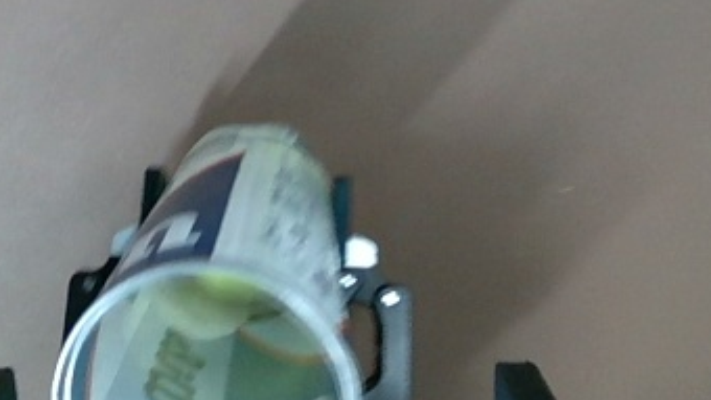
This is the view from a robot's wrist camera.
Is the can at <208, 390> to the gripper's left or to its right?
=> Left
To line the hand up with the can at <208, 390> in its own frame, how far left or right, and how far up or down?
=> 1.9 cm left, then 3.7 cm down
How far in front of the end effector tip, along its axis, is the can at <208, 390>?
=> About 6.7 cm
